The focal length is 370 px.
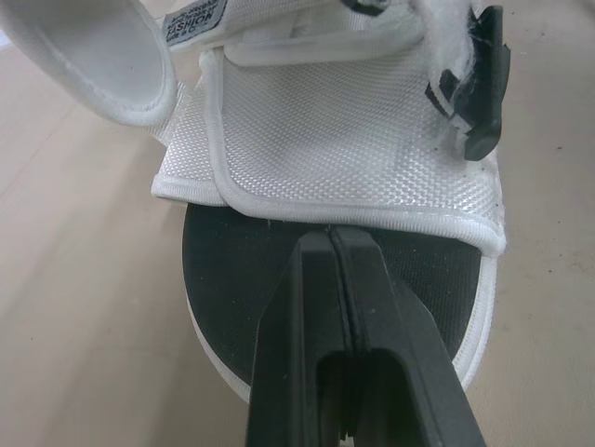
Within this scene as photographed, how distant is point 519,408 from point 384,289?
4.0cm

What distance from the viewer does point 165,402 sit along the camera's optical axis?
0.09 m

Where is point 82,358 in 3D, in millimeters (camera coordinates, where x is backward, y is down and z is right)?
(-107, 41, -65)

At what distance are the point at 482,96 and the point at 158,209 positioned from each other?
107mm

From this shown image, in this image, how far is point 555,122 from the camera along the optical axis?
11.0 centimetres

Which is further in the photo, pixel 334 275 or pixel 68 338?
pixel 68 338

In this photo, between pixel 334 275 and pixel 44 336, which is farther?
pixel 44 336

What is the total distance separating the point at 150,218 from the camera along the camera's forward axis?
0.13 metres

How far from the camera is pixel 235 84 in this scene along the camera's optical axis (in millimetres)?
118

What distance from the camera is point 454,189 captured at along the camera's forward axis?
89mm

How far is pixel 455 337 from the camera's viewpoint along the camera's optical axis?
88 mm

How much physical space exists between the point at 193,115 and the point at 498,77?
0.09 metres

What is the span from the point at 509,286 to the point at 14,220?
192mm

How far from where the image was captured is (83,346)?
11.0 cm

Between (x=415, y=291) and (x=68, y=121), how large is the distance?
0.695ft

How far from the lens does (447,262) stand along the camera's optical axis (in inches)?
3.56

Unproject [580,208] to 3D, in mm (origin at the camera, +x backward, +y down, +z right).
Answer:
(-94, -3, 74)

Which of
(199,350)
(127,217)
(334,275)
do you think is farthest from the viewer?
(127,217)

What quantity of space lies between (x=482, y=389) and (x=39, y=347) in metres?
0.13

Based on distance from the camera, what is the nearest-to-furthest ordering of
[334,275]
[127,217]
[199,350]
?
1. [334,275]
2. [199,350]
3. [127,217]

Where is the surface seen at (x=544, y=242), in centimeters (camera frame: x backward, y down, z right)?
(-9.0, 0.5, 6.1)

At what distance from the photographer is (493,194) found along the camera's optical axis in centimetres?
8.5
